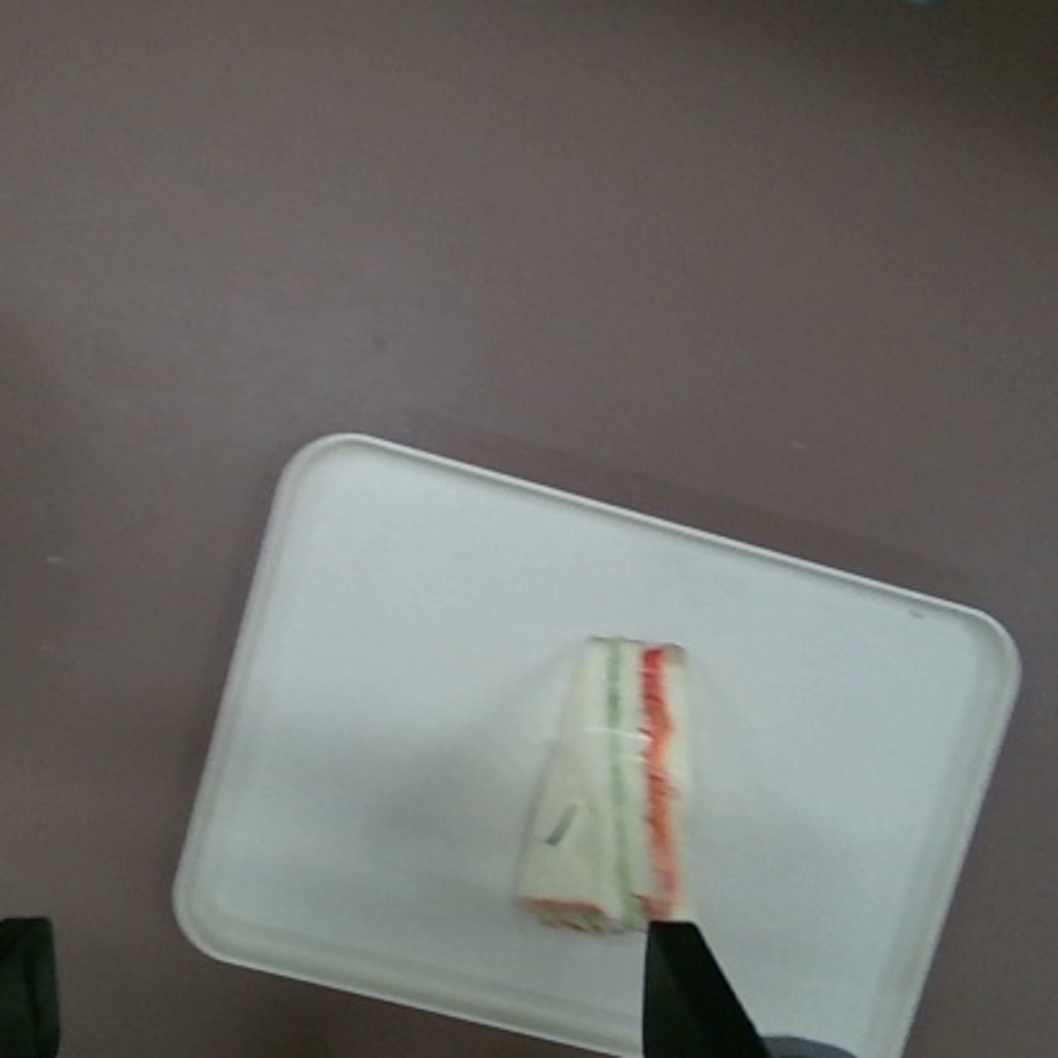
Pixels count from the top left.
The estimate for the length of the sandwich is 14.5 cm.
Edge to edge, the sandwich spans 7.4 cm.
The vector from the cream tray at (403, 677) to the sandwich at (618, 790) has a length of 11.7 cm.
